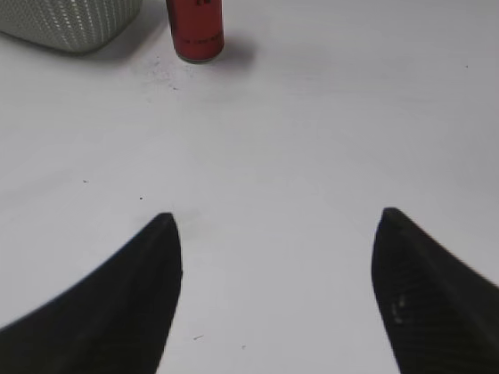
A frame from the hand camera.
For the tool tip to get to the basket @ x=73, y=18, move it 18.5 cm left, 2.0 cm up and 33.0 cm forward.
